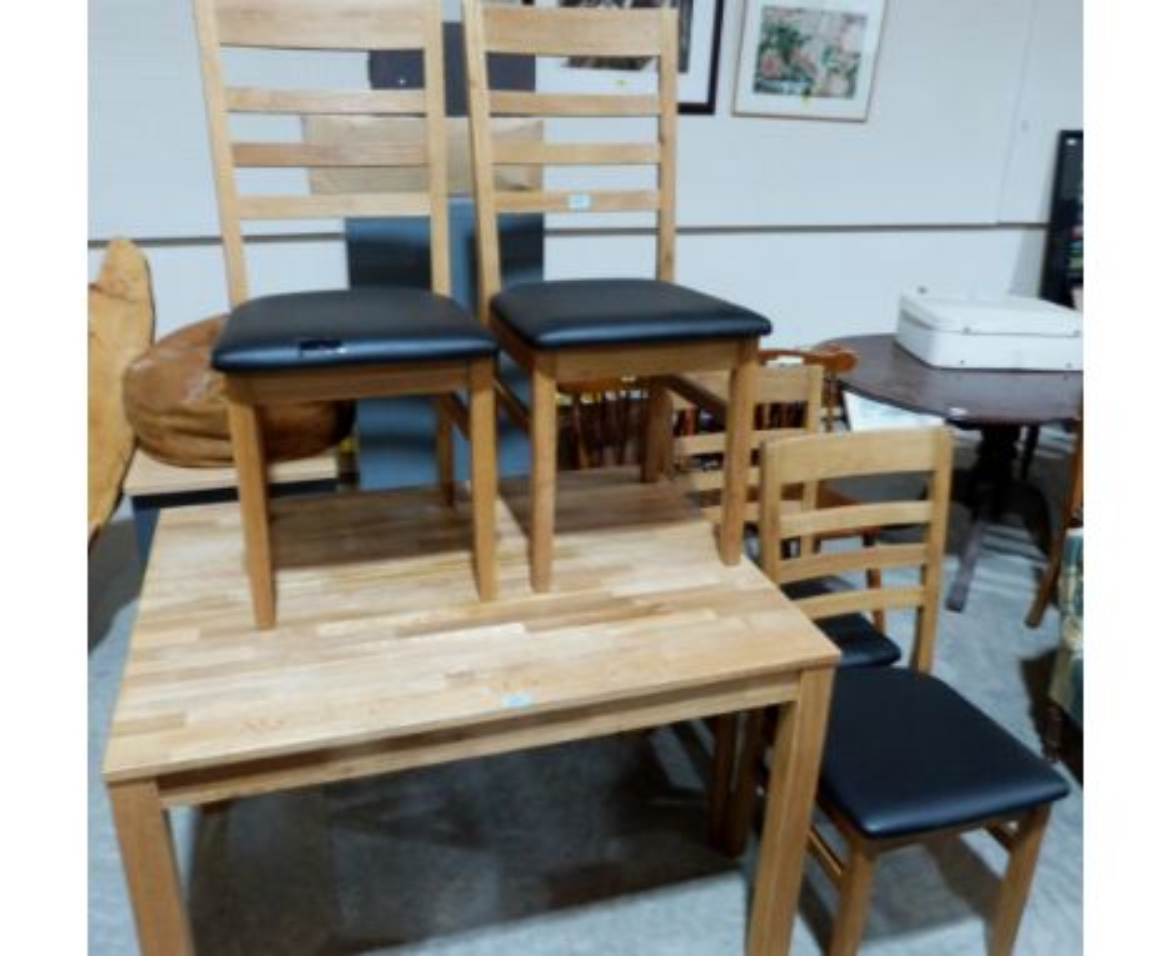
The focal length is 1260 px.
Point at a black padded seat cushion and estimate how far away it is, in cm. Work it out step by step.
Location: (349, 331)
Opposite edges: (218, 339), (486, 329)
Apparent size = √((486 − 218)² + (339 − 329)²) = 268 px
Actual size ≈ 39.0 cm
Distance from the camera = focal length × actual size ÷ apparent size = 1260 × 39.0 ÷ 268 = 183.4 cm
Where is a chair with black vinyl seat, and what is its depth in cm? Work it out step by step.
Location: (704, 486)
Opposite edges: (739, 852), (764, 366)
Apparent size = √((764 − 739)² + (852 − 366)²) = 487 px
Actual size ≈ 100.4 cm
Distance from the camera = focal length × actual size ÷ apparent size = 1260 × 100.4 ÷ 487 = 259.8 cm
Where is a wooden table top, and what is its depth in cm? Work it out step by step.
Location: (431, 624)
Opposite edges: (126, 664), (771, 589)
Apparent size = √((771 − 126)² + (664 − 589)²) = 649 px
Actual size ≈ 98.6 cm
Distance from the camera = focal length × actual size ÷ apparent size = 1260 × 98.6 ÷ 649 = 191.4 cm
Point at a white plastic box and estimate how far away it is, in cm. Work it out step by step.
Location: (989, 331)
Opposite edges: (899, 324), (1079, 339)
Apparent size = √((1079 − 899)² + (339 − 324)²) = 181 px
Actual size ≈ 43.9 cm
Distance from the camera = focal length × actual size ÷ apparent size = 1260 × 43.9 ÷ 181 = 305.6 cm
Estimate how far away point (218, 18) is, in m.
1.991
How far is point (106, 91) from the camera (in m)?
3.032
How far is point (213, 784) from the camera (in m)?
1.712
